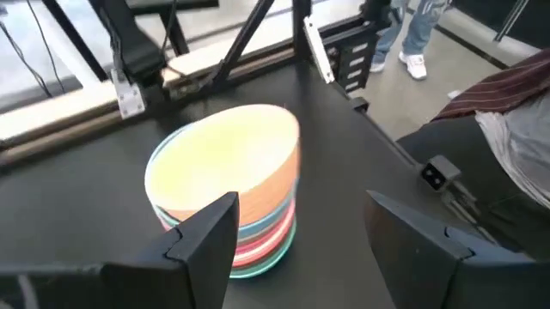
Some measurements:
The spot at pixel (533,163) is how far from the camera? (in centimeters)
Approximately 64.8 cm.
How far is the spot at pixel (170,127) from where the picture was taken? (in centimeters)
Maybe 58.1 cm.
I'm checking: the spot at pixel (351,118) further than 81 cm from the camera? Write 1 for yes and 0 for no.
0
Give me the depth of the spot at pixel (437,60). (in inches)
Depth: 79.4 in.
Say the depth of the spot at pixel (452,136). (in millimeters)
Somewhere near 799 mm.
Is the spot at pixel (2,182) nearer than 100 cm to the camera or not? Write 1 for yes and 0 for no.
1
